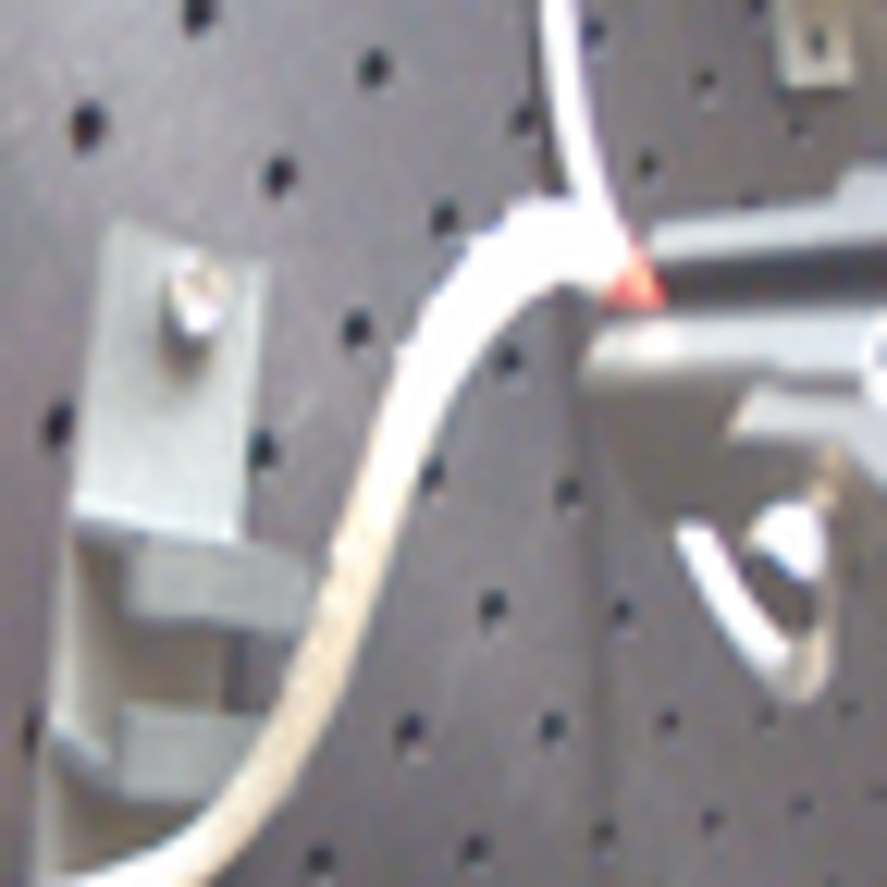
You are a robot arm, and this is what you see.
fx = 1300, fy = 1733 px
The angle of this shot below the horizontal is 51°.
